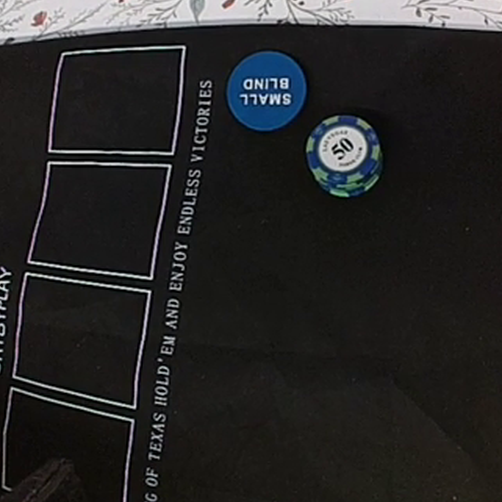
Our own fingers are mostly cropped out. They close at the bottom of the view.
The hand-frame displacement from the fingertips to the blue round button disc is 0.019 m left, 0.027 m up and 0.251 m forward.
